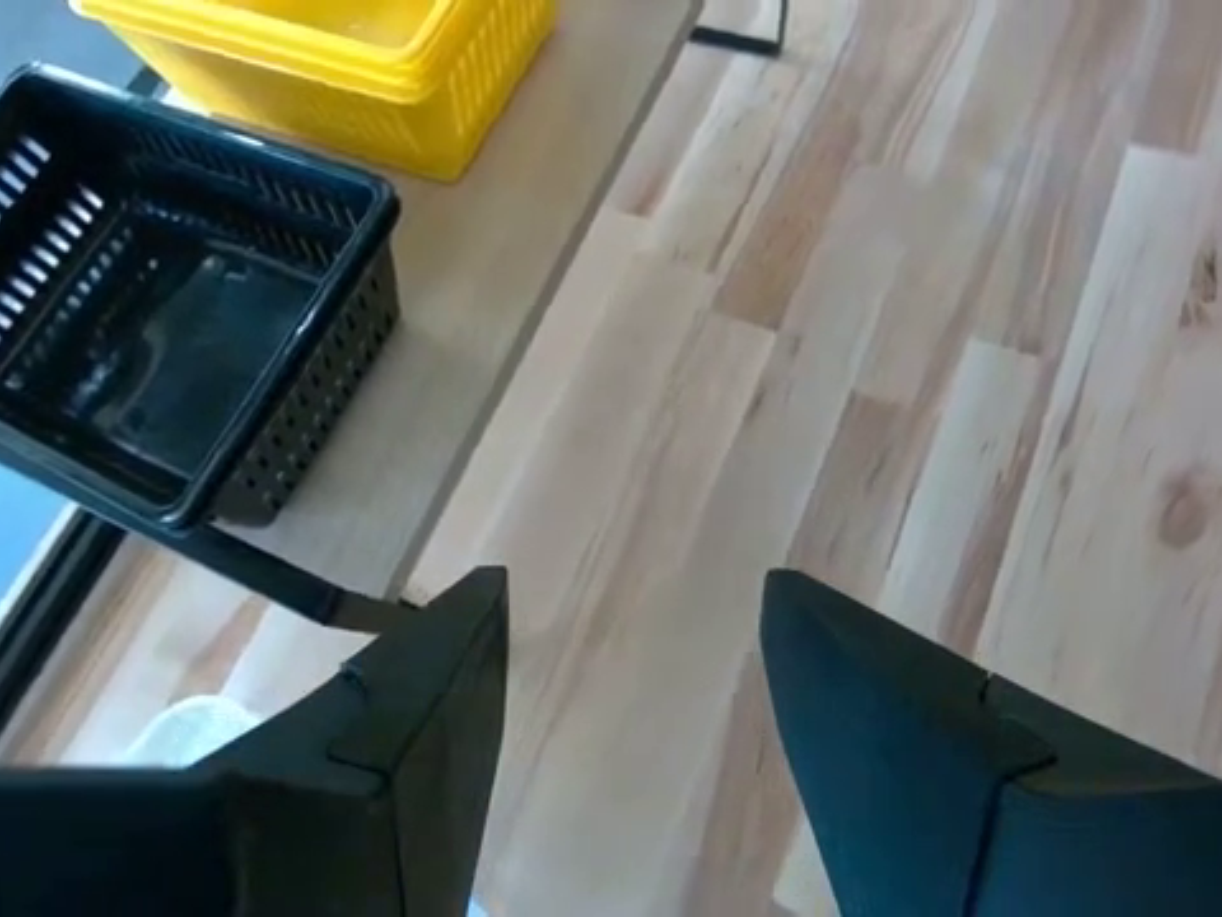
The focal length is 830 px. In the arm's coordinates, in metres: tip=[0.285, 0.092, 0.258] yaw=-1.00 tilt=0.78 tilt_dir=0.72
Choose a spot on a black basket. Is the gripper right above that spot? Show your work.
Black basket: at (120, 289)
Spot straight below the gripper: (697, 765)
Error right in the image ≈ -0.207 m
Error up in the image ≈ 0.165 m
Image right, in the arm's axes = (cos(yaw), sin(yaw)) = (cos(-1.00), sin(-1.00)) = (0.540, -0.841)
Image up, in the arm's axes = (-sin(yaw), cos(yaw)) = (0.841, 0.540)
Move = error right * image right + error up * image up = -0.207 * (0.540, -0.841) + 0.165 * (0.841, 0.540) = (0.027, 0.263) m
Goal = tip + move = (0.285, 0.092) + (0.027, 0.263) = (0.312, 0.355) m
Distance to move = sqrt(0.027^2 + 0.263^2) = 0.264 m
Lined up (within 0.02 m)? 0.264 >= 0.02, so no
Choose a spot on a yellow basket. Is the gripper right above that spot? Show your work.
Yellow basket: at (380, 77)
Spot straight below the gripper: (697, 765)
Error right in the image ≈ -0.080 m
Error up in the image ≈ 0.184 m
Image right, in the arm's axes = (cos(yaw), sin(yaw)) = (cos(-1.00), sin(-1.00)) = (0.540, -0.841)
Image up, in the arm's axes = (-sin(yaw), cos(yaw)) = (0.841, 0.540)
Move = error right * image right + error up * image up = -0.080 * (0.540, -0.841) + 0.184 * (0.841, 0.540) = (0.112, 0.167) m
Goal = tip + move = (0.285, 0.092) + (0.112, 0.167) = (0.397, 0.259) m
Distance to move = sqrt(0.112^2 + 0.167^2) = 0.201 m
Lined up (within 0.02 m)? 0.201 >= 0.02, so no
